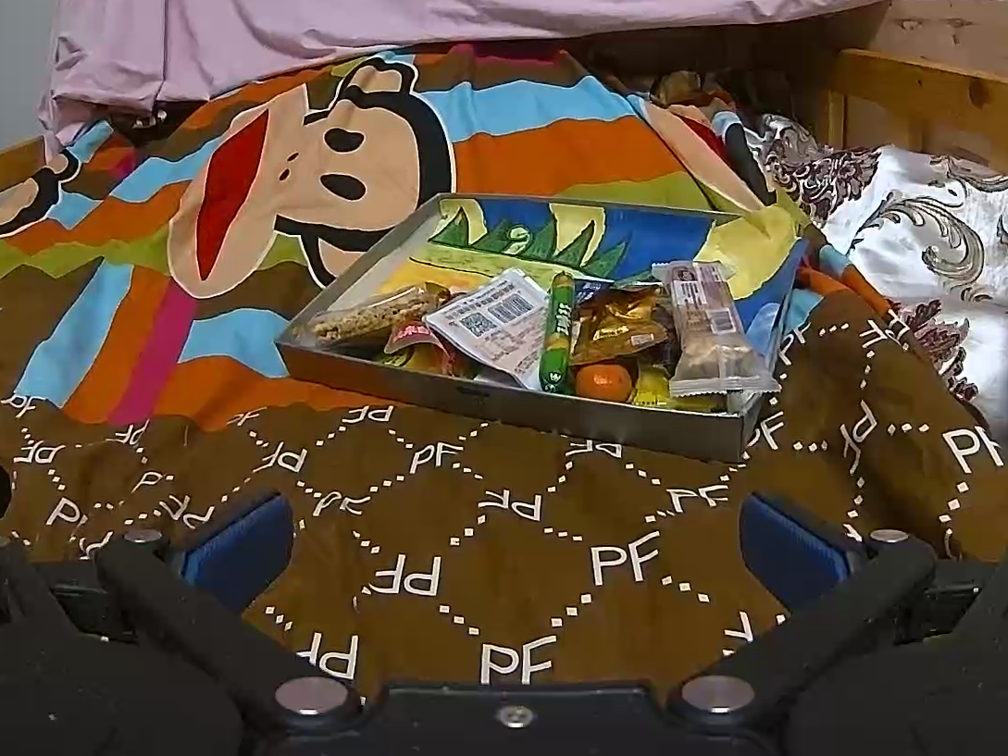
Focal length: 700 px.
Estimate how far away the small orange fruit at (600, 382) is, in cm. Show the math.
Physical span ~ 3.4 cm
Edges: (575, 382), (632, 382)
Apparent span = 632 - 575 = 57 px
Distance from the camera = focal length * physical span / apparent span = 700 * 3.4 / 57 = 41.8 cm
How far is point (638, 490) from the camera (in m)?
0.333
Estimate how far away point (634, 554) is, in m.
0.286
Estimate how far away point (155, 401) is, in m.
0.462
